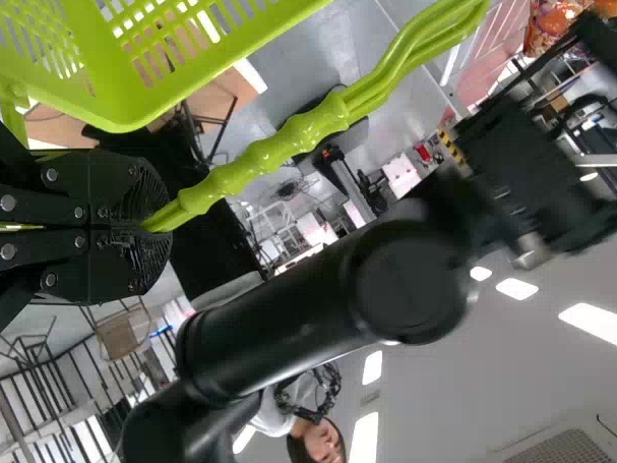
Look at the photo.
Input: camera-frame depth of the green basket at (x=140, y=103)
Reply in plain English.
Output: I'd say 0.306 m.
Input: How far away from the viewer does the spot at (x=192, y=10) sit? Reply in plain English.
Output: It's about 0.290 m away.
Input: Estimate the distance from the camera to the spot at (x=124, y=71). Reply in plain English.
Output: Somewhere near 0.300 m.
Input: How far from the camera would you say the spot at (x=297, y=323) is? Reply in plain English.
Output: The camera is 0.310 m from the spot at (x=297, y=323).
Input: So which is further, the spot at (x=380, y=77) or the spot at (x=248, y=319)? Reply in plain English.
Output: The spot at (x=248, y=319) is more distant.
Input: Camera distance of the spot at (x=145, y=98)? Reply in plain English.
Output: I'd say 0.307 m.
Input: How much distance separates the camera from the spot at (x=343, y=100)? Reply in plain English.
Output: Approximately 0.175 m.
